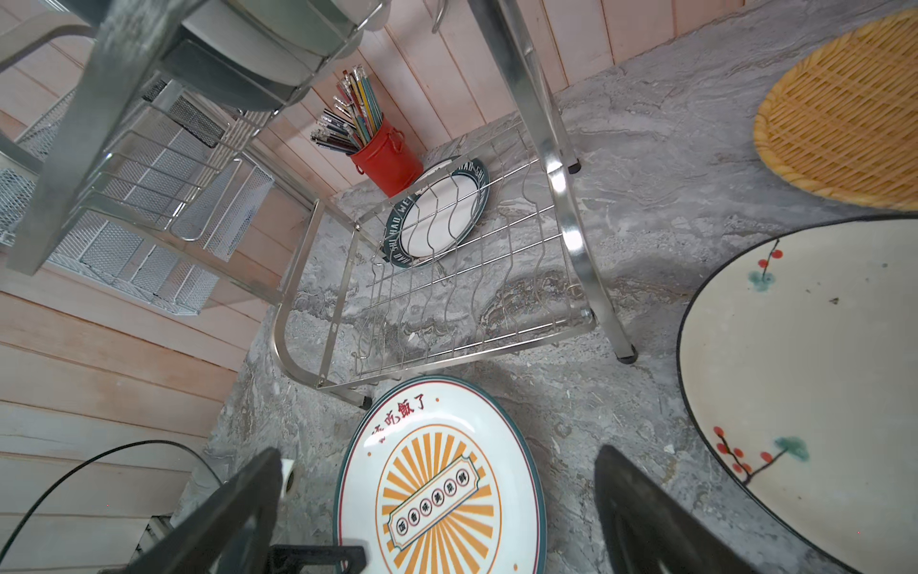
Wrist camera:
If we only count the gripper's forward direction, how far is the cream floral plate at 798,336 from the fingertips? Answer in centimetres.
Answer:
Still 11.0 centimetres.
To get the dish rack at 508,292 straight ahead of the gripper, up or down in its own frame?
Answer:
In the tool frame, pointing straight at the dish rack at 508,292 requires the gripper to move down.
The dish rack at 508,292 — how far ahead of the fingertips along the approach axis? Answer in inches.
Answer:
I'd say 10.4 inches.
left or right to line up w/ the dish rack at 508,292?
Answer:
For the dish rack at 508,292, it's right.
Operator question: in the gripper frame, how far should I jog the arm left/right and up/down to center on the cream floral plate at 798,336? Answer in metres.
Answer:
The gripper should go 0.241 metres right and 0.038 metres down.
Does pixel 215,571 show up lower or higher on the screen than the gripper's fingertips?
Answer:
Pixel 215,571 is lower in the frame.
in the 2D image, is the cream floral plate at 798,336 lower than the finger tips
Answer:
No.
